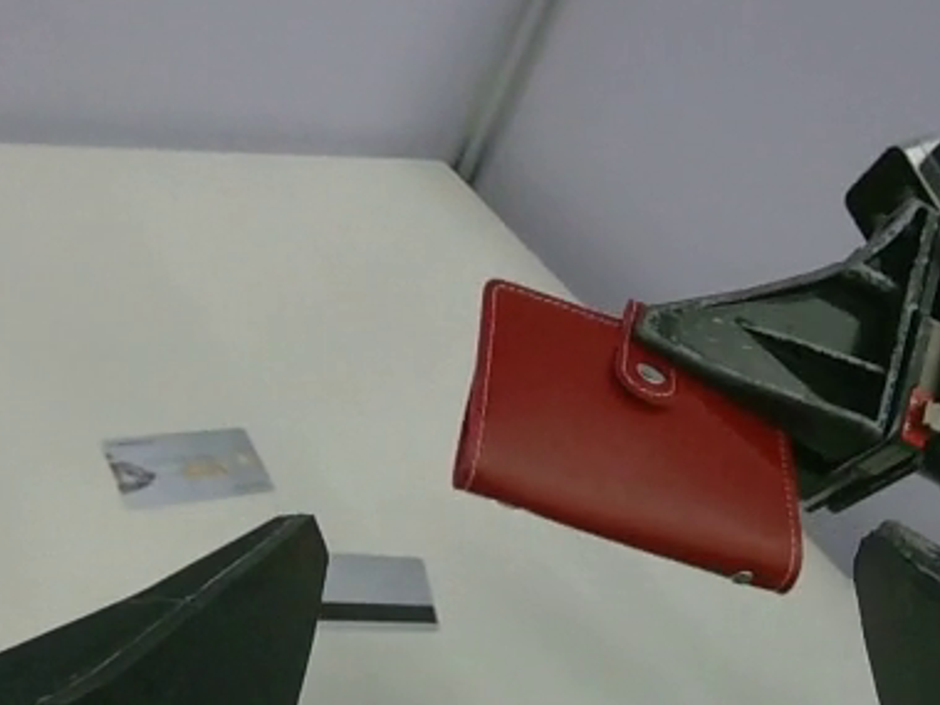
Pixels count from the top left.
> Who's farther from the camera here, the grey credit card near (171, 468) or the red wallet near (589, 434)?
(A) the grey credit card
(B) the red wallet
A
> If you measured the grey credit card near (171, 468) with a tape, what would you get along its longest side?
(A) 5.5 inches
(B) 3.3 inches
B
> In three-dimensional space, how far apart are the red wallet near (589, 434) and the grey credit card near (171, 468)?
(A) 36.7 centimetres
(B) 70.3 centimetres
A
